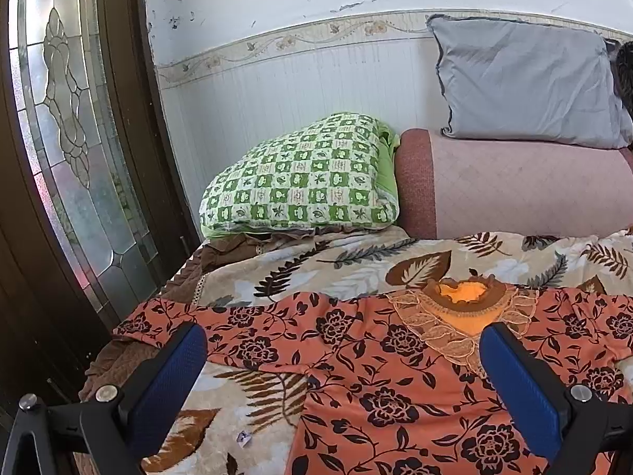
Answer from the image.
object length the green checked pillow (inches) = 19
range to the green checked pillow (inches) = 29
the orange floral garment distance from lens (inches) = 12
